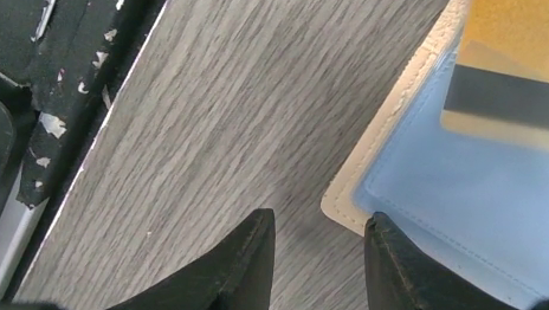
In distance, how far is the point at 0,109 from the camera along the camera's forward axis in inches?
6.49

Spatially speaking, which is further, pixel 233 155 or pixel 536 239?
pixel 233 155

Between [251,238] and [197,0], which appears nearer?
[251,238]

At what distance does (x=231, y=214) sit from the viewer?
167 mm

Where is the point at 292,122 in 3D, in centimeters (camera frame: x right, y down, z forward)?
(0.6, -0.9, 14.5)

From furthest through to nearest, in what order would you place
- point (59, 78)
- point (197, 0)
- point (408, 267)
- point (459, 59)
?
point (59, 78) → point (197, 0) → point (459, 59) → point (408, 267)

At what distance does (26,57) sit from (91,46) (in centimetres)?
2.3

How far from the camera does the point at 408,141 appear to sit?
13.4 centimetres

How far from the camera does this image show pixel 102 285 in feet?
0.660

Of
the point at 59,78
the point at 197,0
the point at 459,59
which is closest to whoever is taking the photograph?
the point at 459,59

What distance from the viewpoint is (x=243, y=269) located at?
0.097m

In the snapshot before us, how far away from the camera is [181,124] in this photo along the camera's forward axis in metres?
0.157

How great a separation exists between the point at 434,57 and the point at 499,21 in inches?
0.73

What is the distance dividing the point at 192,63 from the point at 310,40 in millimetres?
35

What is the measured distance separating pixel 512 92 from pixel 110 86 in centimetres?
11.8

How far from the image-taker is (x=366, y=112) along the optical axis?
0.451 ft

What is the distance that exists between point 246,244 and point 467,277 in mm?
68

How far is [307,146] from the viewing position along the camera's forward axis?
0.147 metres

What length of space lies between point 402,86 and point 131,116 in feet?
0.271

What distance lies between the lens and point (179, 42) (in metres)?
0.144

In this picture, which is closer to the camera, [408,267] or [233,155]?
[408,267]

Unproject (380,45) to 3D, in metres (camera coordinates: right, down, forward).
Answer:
(0.027, -0.028, 0.128)

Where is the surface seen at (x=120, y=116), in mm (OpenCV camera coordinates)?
(-47, -12, 162)
